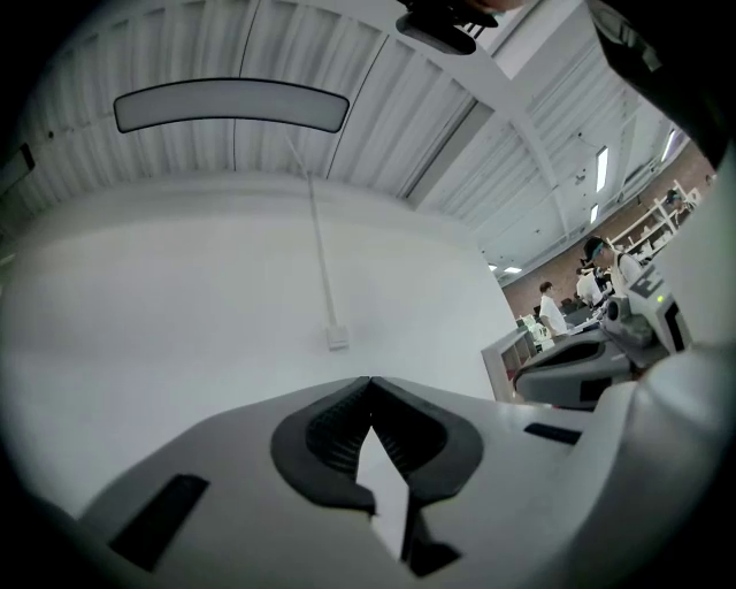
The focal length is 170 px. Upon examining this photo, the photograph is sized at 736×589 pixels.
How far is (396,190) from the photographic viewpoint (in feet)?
4.911

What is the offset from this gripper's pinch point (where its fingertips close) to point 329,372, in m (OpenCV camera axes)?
(-0.172, 0.261, 0.537)

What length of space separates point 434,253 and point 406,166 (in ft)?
2.625

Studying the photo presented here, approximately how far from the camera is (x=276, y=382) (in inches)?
21.45

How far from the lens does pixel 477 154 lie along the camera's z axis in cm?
120.7

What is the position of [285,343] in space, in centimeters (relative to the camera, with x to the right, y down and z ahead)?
(-33.0, 19.5, 62.2)

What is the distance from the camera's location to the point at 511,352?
3.619ft

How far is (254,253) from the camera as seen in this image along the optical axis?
0.714m

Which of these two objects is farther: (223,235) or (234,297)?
(223,235)

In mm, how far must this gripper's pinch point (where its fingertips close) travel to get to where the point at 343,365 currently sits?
635

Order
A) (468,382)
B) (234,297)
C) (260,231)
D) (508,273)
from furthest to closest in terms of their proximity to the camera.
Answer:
1. (508,273)
2. (468,382)
3. (260,231)
4. (234,297)

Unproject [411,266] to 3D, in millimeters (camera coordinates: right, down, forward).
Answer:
(276, -185, 1155)

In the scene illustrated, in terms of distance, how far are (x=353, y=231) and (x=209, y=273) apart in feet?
2.653

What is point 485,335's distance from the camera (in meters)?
1.225

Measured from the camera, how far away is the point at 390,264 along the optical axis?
1.073 m

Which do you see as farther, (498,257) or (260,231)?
(498,257)

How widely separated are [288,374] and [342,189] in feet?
4.244

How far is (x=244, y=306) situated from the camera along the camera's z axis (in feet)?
1.982

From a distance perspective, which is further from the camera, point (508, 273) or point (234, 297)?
point (508, 273)

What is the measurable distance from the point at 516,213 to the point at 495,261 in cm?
170.5

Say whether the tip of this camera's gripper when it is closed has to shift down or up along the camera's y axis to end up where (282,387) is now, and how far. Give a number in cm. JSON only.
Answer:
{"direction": "down", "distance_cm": 28.8}

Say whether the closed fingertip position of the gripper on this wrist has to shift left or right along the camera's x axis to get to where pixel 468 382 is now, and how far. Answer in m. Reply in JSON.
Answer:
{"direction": "right", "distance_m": 0.607}

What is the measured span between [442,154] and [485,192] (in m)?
0.894

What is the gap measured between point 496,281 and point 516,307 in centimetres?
408.0

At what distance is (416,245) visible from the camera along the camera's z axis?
1304mm

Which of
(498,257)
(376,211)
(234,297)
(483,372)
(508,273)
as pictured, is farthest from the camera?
(508,273)

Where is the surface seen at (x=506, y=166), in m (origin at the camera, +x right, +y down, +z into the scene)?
(1.466, -1.375, 1.330)
